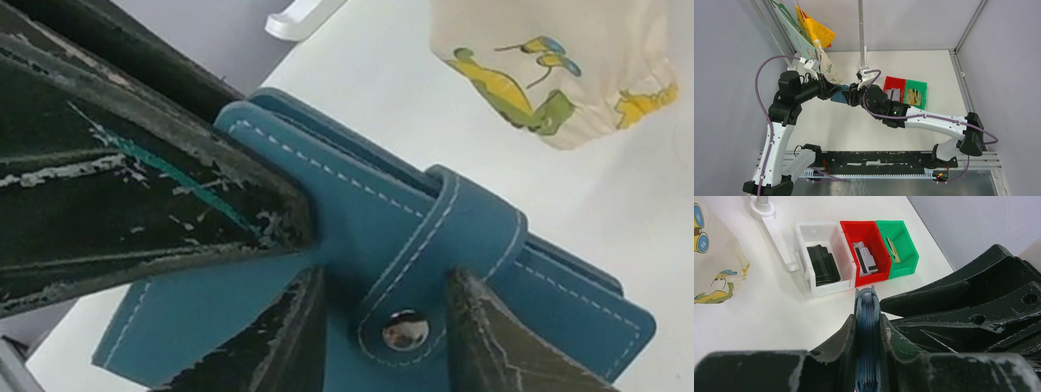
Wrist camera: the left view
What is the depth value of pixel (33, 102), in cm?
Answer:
About 13.0 cm from the camera.
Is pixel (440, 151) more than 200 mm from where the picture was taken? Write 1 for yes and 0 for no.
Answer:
1
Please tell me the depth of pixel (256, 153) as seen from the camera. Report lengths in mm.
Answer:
Estimated at 139 mm.
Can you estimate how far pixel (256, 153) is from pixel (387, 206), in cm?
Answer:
About 2.7 cm.
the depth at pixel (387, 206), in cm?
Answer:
That's 14.3 cm.
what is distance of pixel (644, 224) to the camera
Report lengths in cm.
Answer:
Pixel (644, 224) sits about 46.0 cm away.
